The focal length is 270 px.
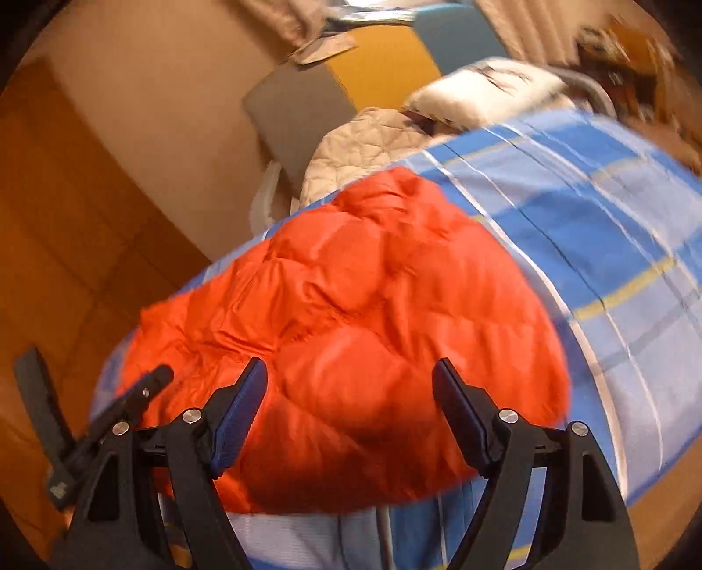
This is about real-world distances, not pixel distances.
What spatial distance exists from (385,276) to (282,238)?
0.350 feet

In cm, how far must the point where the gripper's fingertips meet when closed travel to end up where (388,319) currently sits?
3.3

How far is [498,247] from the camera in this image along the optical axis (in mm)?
143

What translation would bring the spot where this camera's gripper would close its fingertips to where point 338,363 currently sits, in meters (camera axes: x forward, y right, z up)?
(0.006, -0.007, 0.001)

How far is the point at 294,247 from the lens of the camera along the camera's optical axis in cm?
20.3

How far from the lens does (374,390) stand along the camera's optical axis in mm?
121

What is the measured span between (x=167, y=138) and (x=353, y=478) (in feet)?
5.50

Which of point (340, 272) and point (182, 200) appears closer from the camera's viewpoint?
point (340, 272)

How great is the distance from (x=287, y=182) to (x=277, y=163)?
8.8 centimetres

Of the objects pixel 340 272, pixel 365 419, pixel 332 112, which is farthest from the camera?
pixel 332 112

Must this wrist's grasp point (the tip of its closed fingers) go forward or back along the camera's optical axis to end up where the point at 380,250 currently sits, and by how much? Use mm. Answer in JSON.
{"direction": "forward", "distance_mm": 42}

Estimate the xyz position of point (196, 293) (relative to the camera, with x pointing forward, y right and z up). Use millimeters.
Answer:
(301, -195, 1)

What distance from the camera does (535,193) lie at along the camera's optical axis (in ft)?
0.84

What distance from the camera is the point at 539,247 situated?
21.5 centimetres

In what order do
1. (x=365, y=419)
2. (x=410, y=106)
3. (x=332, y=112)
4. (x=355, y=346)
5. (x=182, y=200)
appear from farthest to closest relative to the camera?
1. (x=182, y=200)
2. (x=332, y=112)
3. (x=410, y=106)
4. (x=355, y=346)
5. (x=365, y=419)

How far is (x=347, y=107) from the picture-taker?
0.83m

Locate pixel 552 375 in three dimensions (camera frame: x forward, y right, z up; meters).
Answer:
(0.096, 0.093, -0.038)

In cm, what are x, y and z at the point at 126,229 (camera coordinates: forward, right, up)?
(106.8, -123.0, 35.1)

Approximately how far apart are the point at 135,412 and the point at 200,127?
4.840 ft

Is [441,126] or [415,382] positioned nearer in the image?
[415,382]

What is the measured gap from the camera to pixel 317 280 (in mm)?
170

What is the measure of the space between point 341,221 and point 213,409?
16.4 cm

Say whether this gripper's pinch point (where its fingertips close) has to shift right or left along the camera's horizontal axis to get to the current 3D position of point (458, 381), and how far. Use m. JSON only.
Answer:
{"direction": "right", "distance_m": 0.037}

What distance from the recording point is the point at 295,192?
41.95 inches

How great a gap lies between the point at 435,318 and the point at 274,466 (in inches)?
4.46

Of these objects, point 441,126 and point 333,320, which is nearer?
point 333,320

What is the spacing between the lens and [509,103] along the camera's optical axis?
0.50m
